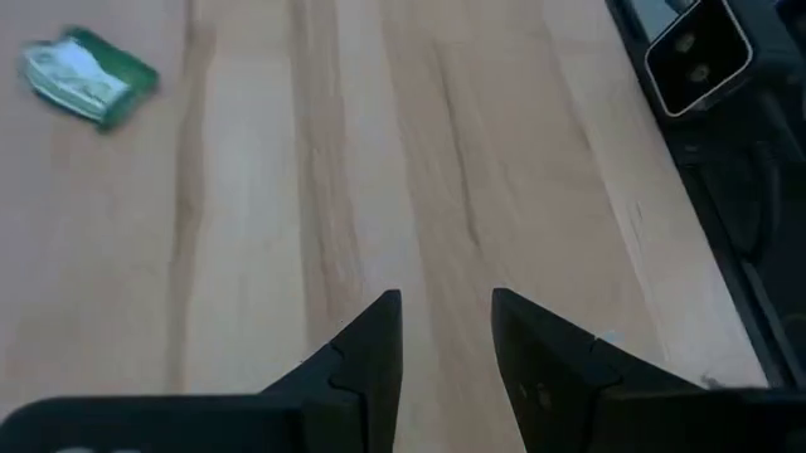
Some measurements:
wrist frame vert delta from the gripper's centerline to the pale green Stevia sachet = 6.1cm up.
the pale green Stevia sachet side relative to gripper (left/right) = Left.
